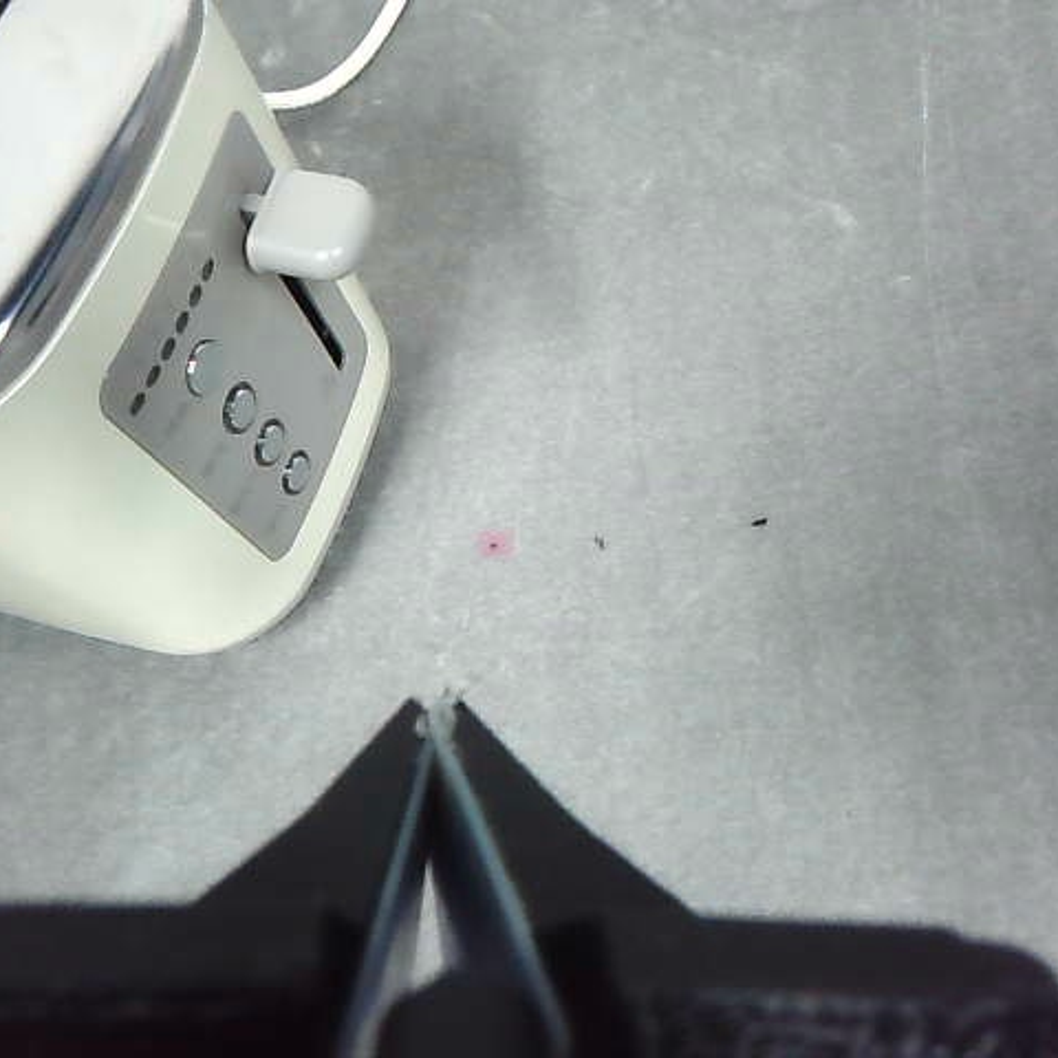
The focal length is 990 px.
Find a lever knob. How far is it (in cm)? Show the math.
Pixel: (309, 223)
Endpoints: (253, 218), (368, 233)
Size in the image = √((368 - 253)² + (233 - 218)²) = 116 px
Real size ≈ 2.9 cm
Depth = focal length · real size / size in the image = 990 · 2.9 / 116 = 24.8 cm
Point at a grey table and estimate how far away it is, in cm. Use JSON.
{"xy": [790, 397], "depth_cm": 34.3}
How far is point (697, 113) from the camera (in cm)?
39.5
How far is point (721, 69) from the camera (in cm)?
40.0
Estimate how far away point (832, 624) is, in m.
0.313
